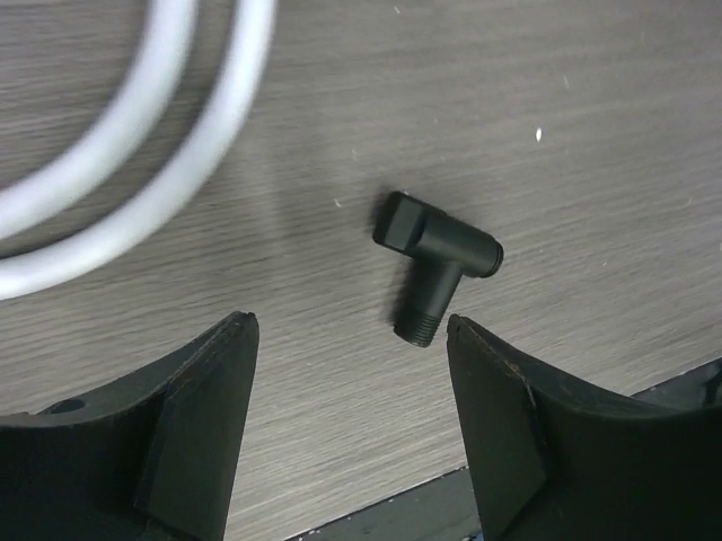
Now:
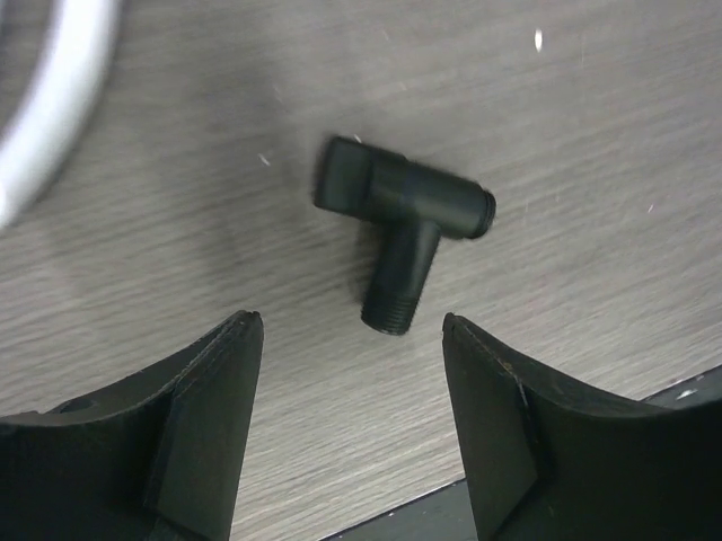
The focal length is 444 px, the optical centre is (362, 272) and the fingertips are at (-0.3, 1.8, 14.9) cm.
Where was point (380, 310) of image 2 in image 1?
[411, 326]
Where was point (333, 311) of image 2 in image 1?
[371, 325]
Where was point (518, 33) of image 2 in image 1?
[525, 128]
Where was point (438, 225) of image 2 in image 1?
[462, 265]
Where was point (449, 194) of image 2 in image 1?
[473, 242]
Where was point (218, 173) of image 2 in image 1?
[302, 210]
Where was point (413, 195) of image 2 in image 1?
[449, 241]
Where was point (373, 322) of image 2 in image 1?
[405, 335]
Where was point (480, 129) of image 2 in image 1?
[492, 194]
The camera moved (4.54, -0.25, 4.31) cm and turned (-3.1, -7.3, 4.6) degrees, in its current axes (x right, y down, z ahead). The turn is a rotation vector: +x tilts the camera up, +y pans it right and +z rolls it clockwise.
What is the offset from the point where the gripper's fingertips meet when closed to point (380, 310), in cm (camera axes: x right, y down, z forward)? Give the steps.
Same point in image 1: (411, 326)
Lens distortion: small
With the camera's turn undone = (411, 326) rotated by (3.1, 7.3, -4.6) degrees = (472, 296)
Parallax in x = 472 - 380 = 92 px
Pixels from centre = 472 - 362 = 110 px
Depth = (focal length * move right - pixels from centre * move ahead) / parallax = (444 * 4.54 - 110 * 4.31) / 92 = (2015.76 - 474.1) / 92 = 1541.66 / 92 = 16.8 cm
Right of the camera = (x - centre x) * depth / focal length = (380 - 362) * 16.8 / 444 = 0.7 cm
Down from the camera = (y - centre y) * depth / focal length = (310 - 272) * 16.8 / 444 = 1.4 cm
Offset = (right, down, depth) - fingertips = (0.7, 1.4, 16.8) - (-0.3, 1.8, 14.9) = (1.0, -0.4, 1.9) cm
Between the fingers? maybe
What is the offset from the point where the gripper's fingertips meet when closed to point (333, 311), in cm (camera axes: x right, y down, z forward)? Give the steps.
Same point in image 1: (371, 325)
Lens distortion: small
With the camera's turn undone = (371, 325) rotated by (3.1, 7.3, -4.6) degrees = (431, 298)
Parallax in x = 431 - 333 = 98 px
Pixels from centre = 431 - 362 = 69 px
Depth = (focal length * move right - pixels from centre * move ahead) / parallax = (444 * 4.54 - 69 * 4.31) / 98 = (2015.76 - 297.39) / 98 = 1718.37 / 98 = 17.5 cm
Right of the camera = (x - centre x) * depth / focal length = (333 - 362) * 17.5 / 444 = -1.1 cm
Down from the camera = (y - centre y) * depth / focal length = (311 - 272) * 17.5 / 444 = 1.5 cm
Offset = (right, down, depth) - fingertips = (-1.1, 1.5, 17.5) - (-0.3, 1.8, 14.9) = (-0.8, -0.3, 2.6) cm
Between the fingers? no
